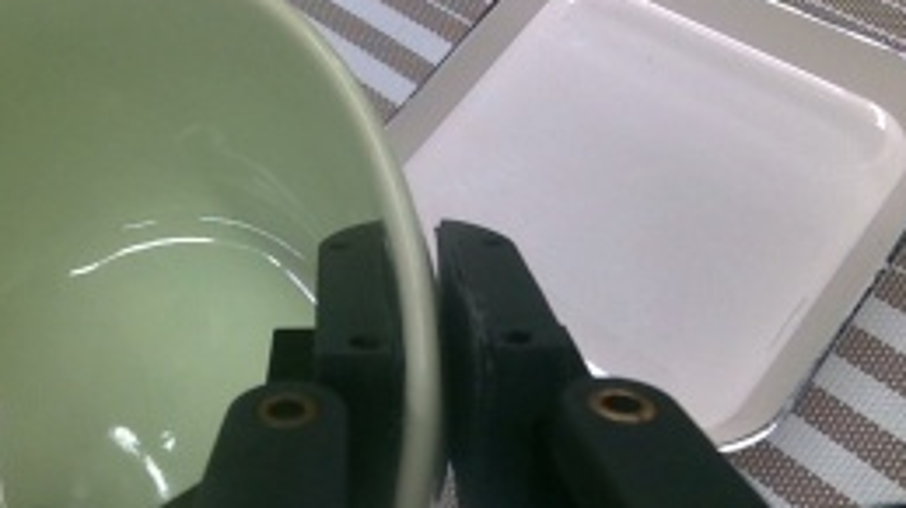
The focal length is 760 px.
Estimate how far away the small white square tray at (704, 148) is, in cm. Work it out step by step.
Actual size ≈ 15.2 cm
Edges: (479, 25), (865, 290)
Size in pixels = √((865 − 479)² + (290 − 25)²) = 468 px
Depth = focal length × actual size ÷ size in pixels = 760 × 15.2 ÷ 468 = 24.7 cm
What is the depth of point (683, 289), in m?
0.240
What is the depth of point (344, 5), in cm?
32.0
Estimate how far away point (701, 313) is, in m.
0.235
